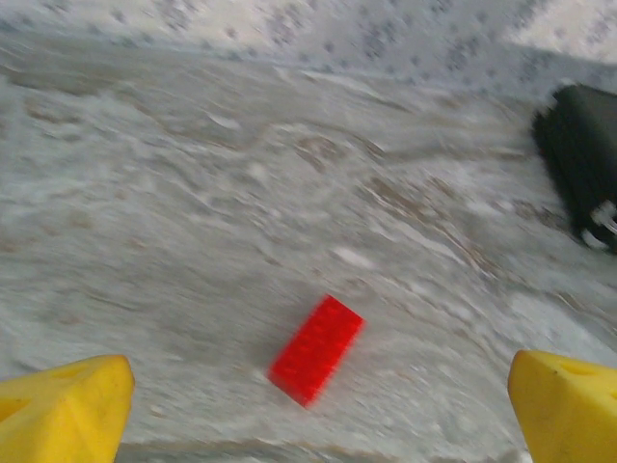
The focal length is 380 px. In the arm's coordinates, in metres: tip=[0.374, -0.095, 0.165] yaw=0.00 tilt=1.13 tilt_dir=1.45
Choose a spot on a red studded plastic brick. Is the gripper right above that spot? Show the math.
Red studded plastic brick: at (305, 366)
Where the gripper would land: (254, 458)
Gap right in the image: about 0.023 m
Gap up in the image: about 0.046 m
Image right, in the arm's axes = (cos(yaw), sin(yaw)) = (cos(0.00), sin(0.00)) = (1.000, 0.000)
Image up, in the arm's axes = (-sin(yaw), cos(yaw)) = (0.000, 1.000)
Move = gap right * image right + gap up * image up = 0.023 * (1.000, 0.000) + 0.046 * (0.000, 1.000) = (0.023, 0.046) m
New position = tip + move = (0.374, -0.095) + (0.023, 0.046) = (0.397, -0.049) m
Length of the move = sqrt(0.023^2 + 0.046^2) = 0.051 m
Lined up (within 0.02 m)? 0.051 >= 0.02, so no
